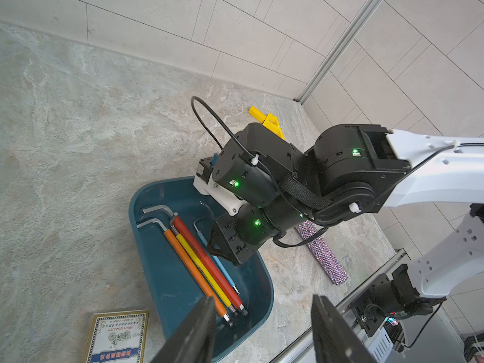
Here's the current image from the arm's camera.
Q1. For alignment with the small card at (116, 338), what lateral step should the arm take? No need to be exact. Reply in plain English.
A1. Roughly 17 centimeters left for the small card at (116, 338).

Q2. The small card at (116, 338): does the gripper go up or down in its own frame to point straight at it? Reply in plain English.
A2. In the end effector's frame, pointing straight at the small card at (116, 338) requires the gripper to move down.

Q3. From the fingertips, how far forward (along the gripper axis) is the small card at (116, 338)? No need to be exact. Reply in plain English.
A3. Around 8 centimeters forward.

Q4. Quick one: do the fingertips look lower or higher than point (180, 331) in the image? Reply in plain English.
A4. The fingertips are higher in the image.

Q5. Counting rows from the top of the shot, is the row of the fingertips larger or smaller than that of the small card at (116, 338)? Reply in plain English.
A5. The row number is smaller for the fingertips.

